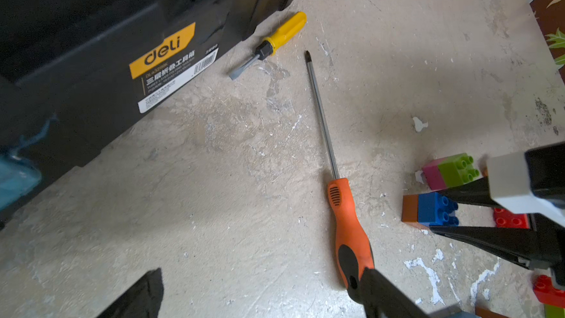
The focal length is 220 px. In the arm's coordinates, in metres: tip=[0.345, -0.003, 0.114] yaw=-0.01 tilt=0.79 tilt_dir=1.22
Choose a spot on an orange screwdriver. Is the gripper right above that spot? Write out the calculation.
Orange screwdriver: pixel (354, 252)
Spot straight below the gripper: (227, 253)
Error right in the picture ≈ 0.112 m
Error up in the picture ≈ -0.002 m
Picture right, in the arm's axes = (cos(yaw), sin(yaw)) = (cos(-0.01), sin(-0.01)) = (1.000, -0.010)
Picture up, in the arm's axes = (-sin(yaw), cos(yaw)) = (0.010, 1.000)
Move = error right * picture right + error up * picture up = 0.112 * (1.000, -0.010) + (-0.002) * (0.010, 1.000) = (0.112, -0.003) m
New position = tip + move = (0.345, -0.003) + (0.112, -0.003) = (0.457, -0.006) m
Distance to move = sqrt(0.112^2 + (-0.003)^2) = 0.112 m
Lined up (within 0.02 m)? 0.112 >= 0.02, so no
